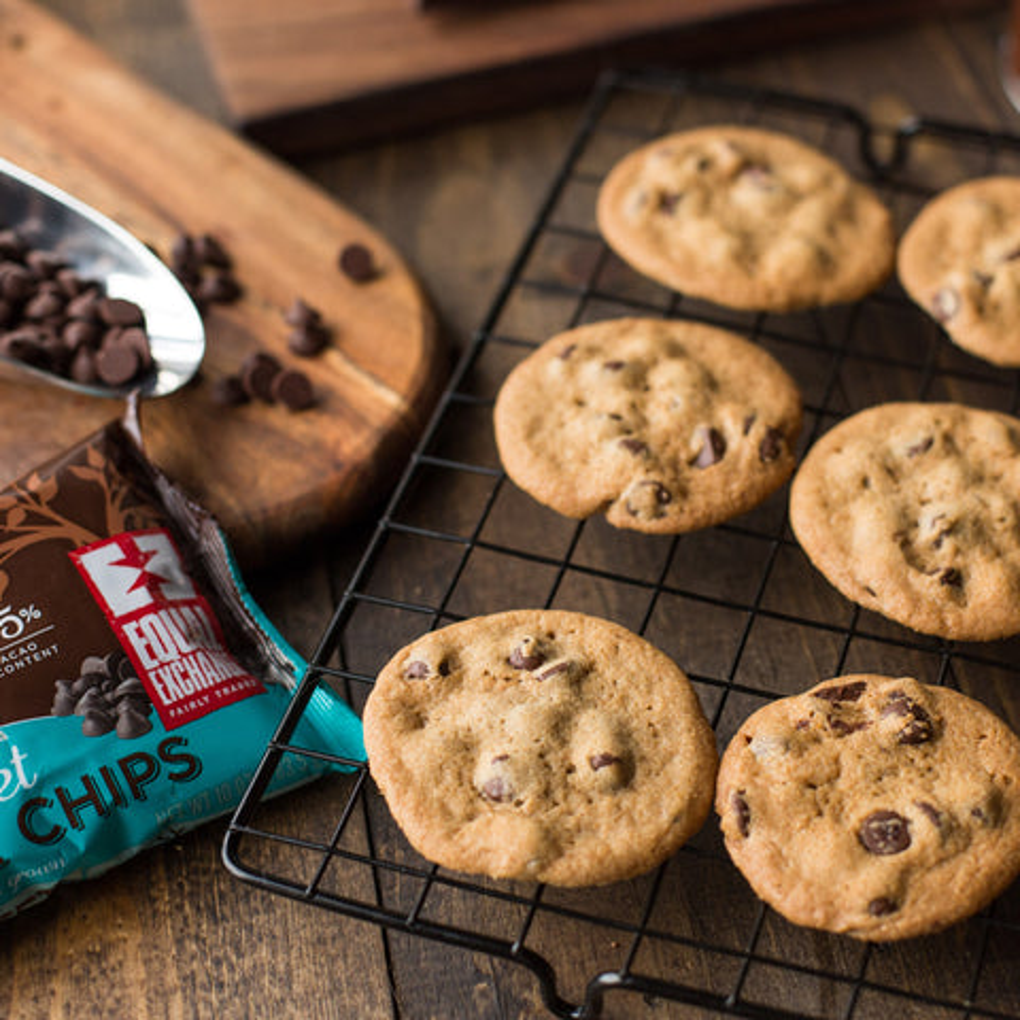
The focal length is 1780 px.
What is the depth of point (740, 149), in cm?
50.0
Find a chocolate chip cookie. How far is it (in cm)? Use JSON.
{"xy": [540, 746], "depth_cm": 37.7}
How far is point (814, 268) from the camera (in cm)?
46.5
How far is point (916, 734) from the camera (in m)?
0.376
